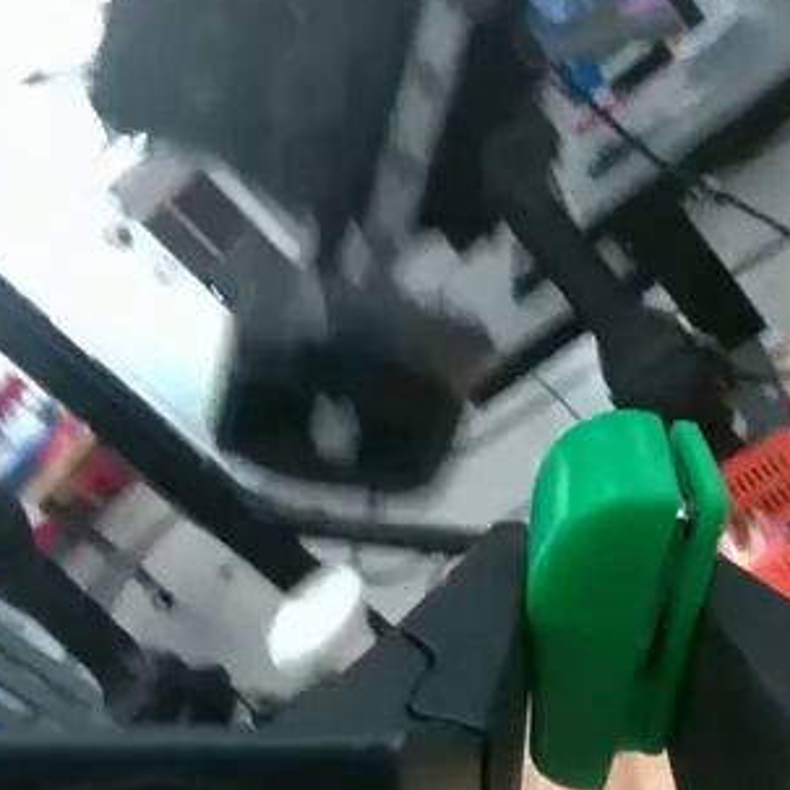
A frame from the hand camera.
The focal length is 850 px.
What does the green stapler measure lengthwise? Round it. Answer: 4 cm.
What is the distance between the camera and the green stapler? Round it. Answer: 8 cm.
